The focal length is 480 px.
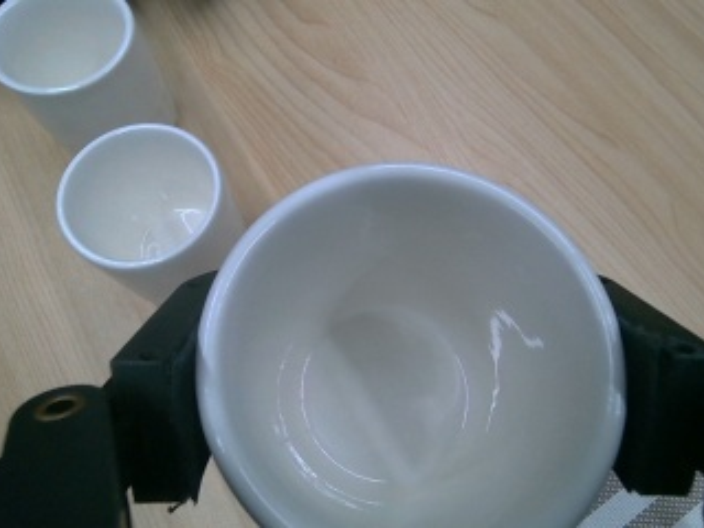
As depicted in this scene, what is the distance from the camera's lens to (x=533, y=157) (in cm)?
26.8

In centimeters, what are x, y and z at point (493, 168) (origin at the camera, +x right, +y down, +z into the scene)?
(7.9, -5.3, 26.5)

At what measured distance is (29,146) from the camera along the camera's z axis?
0.26 metres

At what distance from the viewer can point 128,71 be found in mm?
207

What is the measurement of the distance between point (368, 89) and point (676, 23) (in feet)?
0.68

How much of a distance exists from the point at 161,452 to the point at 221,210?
12.5cm

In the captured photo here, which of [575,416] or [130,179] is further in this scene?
[130,179]

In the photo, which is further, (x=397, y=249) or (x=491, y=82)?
(x=491, y=82)

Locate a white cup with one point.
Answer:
(405, 353)

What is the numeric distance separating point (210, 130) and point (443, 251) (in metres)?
0.22

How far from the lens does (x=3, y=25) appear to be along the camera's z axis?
20.5 centimetres

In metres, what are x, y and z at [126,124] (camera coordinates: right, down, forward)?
(-0.106, -0.066, 0.225)

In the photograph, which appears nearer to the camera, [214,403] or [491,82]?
[214,403]

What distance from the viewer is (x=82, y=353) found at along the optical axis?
22.6 centimetres

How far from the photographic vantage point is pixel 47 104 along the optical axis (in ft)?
0.66

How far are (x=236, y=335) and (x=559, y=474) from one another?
5.6 cm

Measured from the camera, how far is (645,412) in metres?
0.07

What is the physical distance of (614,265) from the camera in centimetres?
24.7
